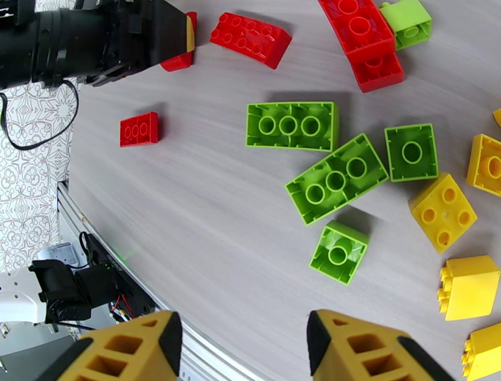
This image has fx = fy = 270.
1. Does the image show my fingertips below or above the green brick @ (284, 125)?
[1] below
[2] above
[1] below
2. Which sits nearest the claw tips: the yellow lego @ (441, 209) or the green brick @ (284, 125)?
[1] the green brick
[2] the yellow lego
[2] the yellow lego
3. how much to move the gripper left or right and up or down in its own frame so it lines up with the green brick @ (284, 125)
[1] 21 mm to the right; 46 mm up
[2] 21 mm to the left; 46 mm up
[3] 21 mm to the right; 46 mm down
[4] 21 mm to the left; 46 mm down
[1] 21 mm to the right; 46 mm up
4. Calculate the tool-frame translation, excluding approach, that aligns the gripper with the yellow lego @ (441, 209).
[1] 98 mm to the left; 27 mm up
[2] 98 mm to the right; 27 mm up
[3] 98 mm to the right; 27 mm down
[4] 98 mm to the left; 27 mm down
[2] 98 mm to the right; 27 mm up
